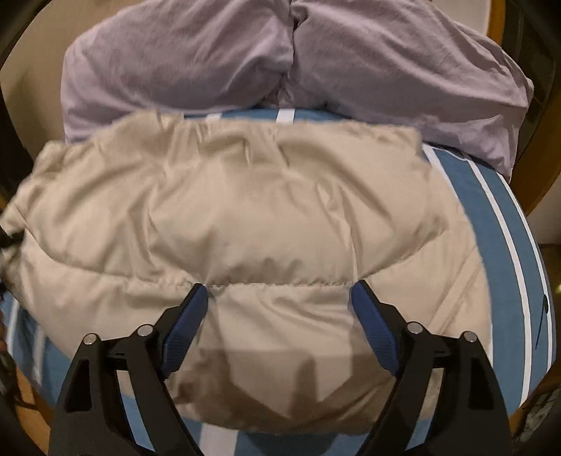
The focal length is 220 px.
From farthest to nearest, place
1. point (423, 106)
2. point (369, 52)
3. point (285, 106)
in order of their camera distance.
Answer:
point (285, 106)
point (423, 106)
point (369, 52)

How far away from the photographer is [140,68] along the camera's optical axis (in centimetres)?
25.1

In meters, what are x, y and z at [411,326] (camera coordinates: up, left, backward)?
(-0.040, -0.055, -0.071)

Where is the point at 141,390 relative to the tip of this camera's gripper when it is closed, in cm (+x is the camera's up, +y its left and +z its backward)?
(-1.3, 4.3, 8.7)

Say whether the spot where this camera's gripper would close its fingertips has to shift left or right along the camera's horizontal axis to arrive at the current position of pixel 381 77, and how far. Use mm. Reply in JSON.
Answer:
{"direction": "right", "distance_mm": 154}

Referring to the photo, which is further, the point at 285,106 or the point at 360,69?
the point at 285,106

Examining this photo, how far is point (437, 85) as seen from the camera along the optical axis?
22.2 cm

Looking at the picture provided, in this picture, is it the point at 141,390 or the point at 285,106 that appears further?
the point at 285,106

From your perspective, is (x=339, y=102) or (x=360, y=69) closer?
(x=360, y=69)

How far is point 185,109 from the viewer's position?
0.332m

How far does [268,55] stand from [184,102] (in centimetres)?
17.1

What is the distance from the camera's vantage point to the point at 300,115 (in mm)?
335

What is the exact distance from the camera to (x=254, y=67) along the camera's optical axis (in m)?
0.288

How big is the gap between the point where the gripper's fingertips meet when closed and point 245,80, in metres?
0.344

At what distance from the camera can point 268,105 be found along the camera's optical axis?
1.152ft

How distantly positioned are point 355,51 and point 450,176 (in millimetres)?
244

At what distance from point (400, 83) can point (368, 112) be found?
8.0cm

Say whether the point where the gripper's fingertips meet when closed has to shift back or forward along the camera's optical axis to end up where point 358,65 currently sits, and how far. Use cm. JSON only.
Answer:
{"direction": "forward", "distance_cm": 11.4}

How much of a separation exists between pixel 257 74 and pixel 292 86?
0.216ft

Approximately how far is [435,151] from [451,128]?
6.2 centimetres

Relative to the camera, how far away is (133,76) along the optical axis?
0.258 m

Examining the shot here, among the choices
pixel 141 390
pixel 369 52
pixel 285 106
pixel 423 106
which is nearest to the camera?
pixel 141 390

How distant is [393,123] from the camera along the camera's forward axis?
30.3 centimetres

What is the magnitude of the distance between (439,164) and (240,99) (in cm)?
36.2

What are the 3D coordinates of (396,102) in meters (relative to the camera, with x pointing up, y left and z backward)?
(0.205, -0.190, -0.271)

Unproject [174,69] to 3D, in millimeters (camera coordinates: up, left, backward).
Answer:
(276, 181, -268)

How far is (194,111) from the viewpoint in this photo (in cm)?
33.7
